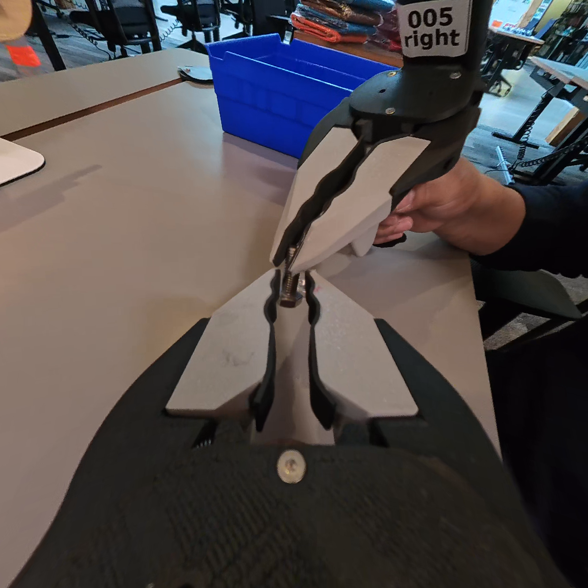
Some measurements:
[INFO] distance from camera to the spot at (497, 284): 37.0 cm
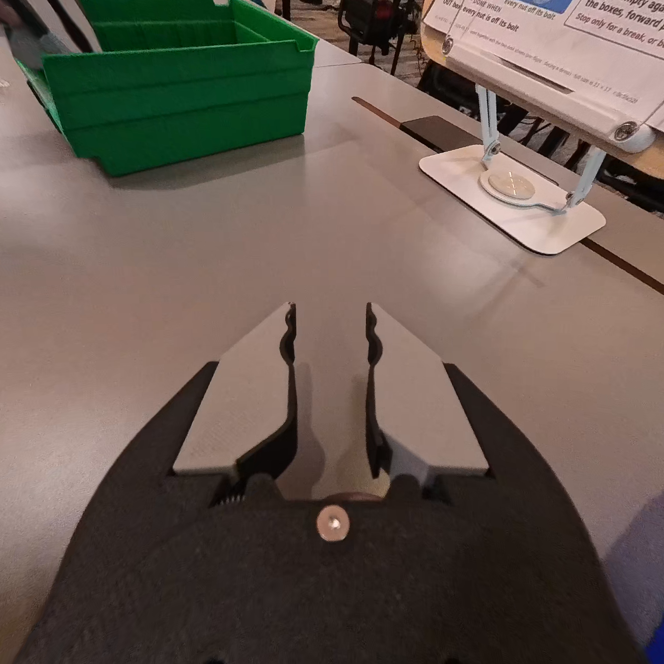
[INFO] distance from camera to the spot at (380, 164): 39.6 cm
